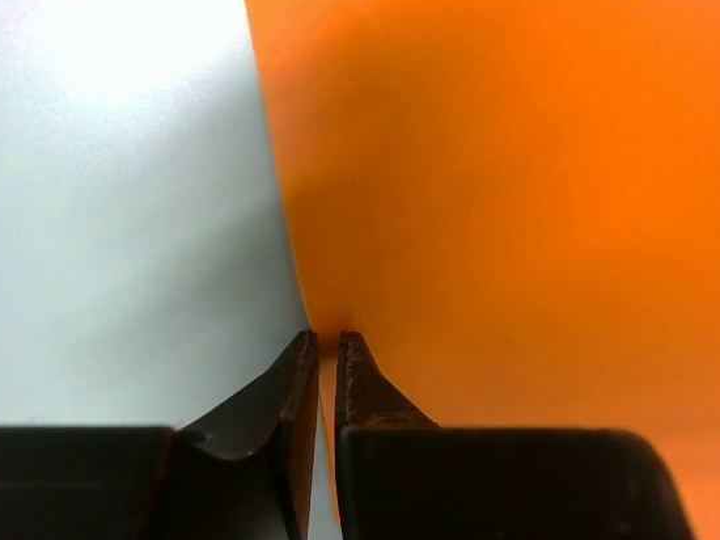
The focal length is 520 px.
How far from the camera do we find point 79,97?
4.53 inches

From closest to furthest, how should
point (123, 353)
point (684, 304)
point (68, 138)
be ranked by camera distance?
point (68, 138) → point (123, 353) → point (684, 304)

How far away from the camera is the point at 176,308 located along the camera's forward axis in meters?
0.137

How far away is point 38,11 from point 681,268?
0.600ft

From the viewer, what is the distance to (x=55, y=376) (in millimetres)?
137

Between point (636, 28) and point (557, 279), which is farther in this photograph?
point (557, 279)

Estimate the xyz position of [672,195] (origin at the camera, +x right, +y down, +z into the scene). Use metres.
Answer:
(0.090, -0.021, 0.149)

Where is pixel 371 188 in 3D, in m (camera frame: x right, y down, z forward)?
(0.003, -0.021, 0.134)

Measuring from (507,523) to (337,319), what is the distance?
0.367 feet

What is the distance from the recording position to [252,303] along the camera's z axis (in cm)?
14.1

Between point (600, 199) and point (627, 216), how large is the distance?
0.036ft

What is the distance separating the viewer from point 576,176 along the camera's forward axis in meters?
0.143

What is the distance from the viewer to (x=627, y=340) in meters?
0.166

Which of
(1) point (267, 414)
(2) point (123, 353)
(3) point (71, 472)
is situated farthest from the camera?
(2) point (123, 353)

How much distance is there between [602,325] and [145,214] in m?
0.139

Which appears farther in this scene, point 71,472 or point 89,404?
point 89,404

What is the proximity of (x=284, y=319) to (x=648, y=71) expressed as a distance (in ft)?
0.381

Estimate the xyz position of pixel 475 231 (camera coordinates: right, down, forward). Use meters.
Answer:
(0.032, -0.011, 0.144)

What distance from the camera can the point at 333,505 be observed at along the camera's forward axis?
0.172 meters

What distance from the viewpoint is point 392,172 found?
133mm

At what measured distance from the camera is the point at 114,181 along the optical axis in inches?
4.83

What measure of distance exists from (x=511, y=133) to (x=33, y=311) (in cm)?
13.2
